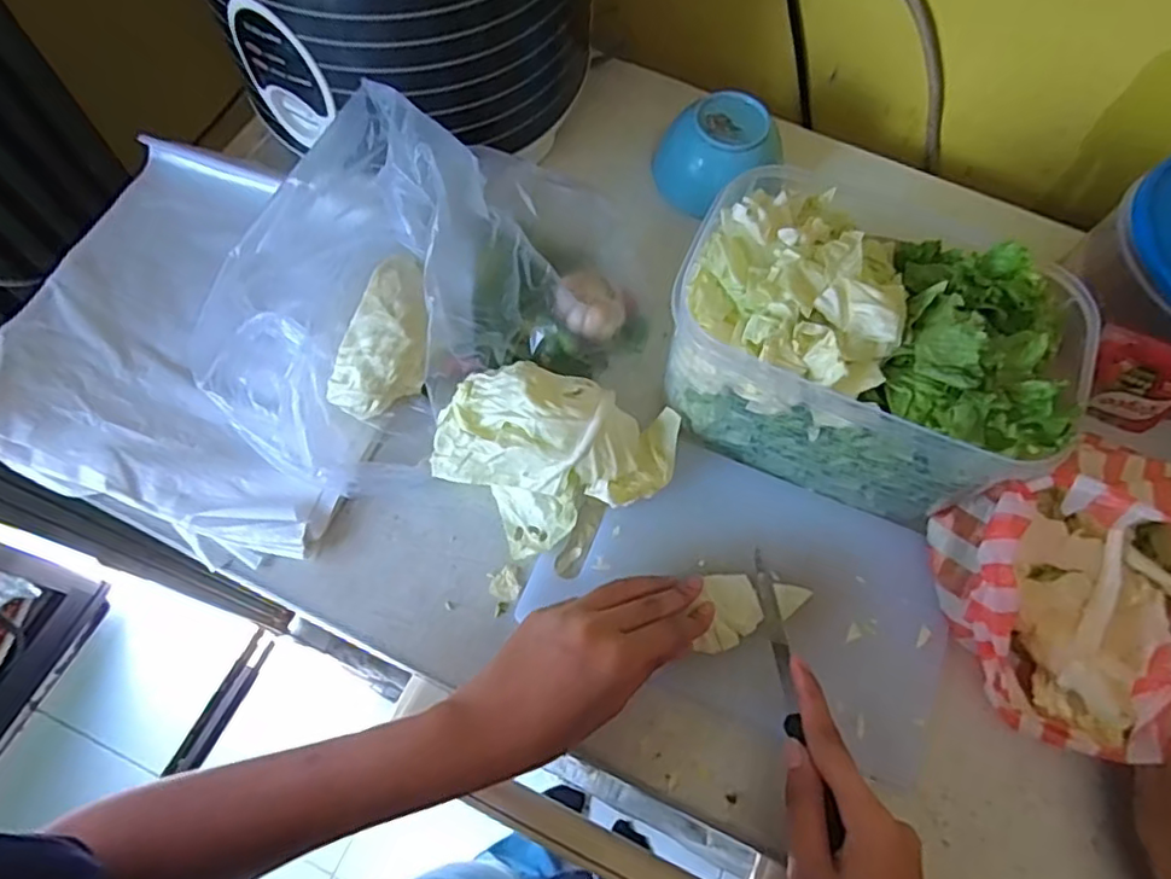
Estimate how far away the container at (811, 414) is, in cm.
41.1
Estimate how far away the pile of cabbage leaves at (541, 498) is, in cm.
43.6
